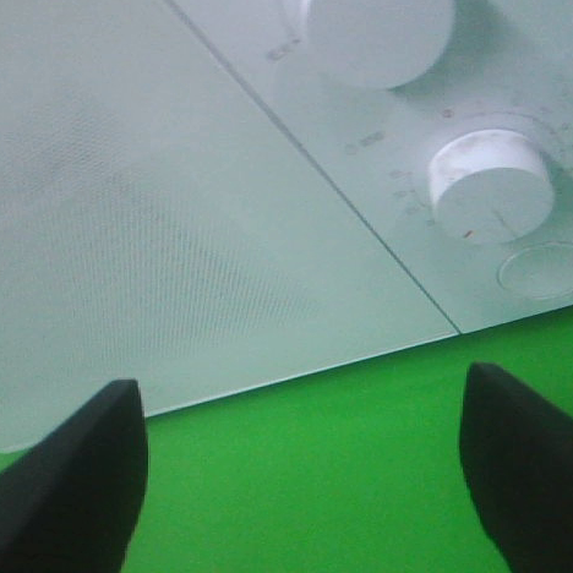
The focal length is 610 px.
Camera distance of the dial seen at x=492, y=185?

about 18.8 centimetres

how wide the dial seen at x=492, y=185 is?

about 3.6 centimetres

